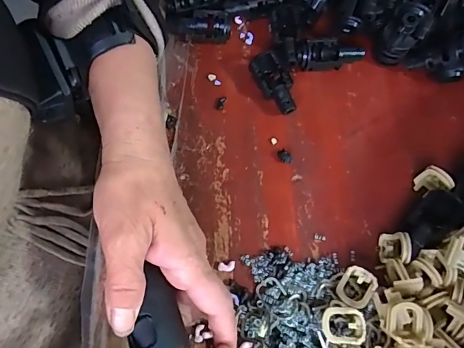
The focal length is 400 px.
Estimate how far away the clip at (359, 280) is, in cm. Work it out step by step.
Endpoints: (367, 270), (346, 305)
Real span: about 2.7 cm
Apparent span = sqrt((367 - 346)^2 + (305 - 270)^2) = 41 px
Distance from the camera = focal length * real span / apparent span = 400 * 2.7 / 41 = 26.3 cm
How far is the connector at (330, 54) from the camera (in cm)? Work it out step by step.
Endpoints: (295, 55), (365, 53)
Real span: about 6.0 cm
Apparent span = sqrt((365 - 295)^2 + (55 - 53)^2) = 70 px
Distance from the camera = focal length * real span / apparent span = 400 * 6.0 / 70 = 34.3 cm
